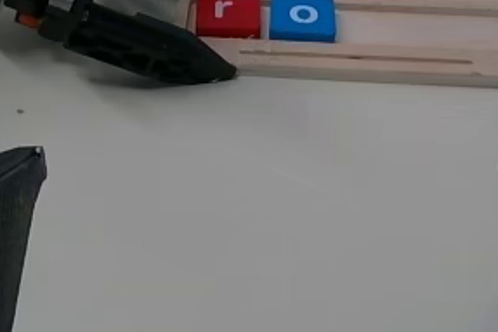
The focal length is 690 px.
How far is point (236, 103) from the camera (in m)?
0.301
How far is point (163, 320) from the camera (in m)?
0.223
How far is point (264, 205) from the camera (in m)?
0.256
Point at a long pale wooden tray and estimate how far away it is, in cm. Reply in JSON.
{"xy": [425, 39], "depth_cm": 33.6}
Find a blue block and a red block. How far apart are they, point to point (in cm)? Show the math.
Blue block: at (297, 16), depth ≈ 33.8 cm
Red block: at (224, 13), depth ≈ 33.8 cm
Gap across the image ≈ 3.6 cm
Depth gap = 33.8 - 33.8 = 0.0 cm
Straight-line distance = sqrt(gap across the image^2 + depth gap^2) = sqrt(3.6^2 + 0.0^2) = 3.6 cm
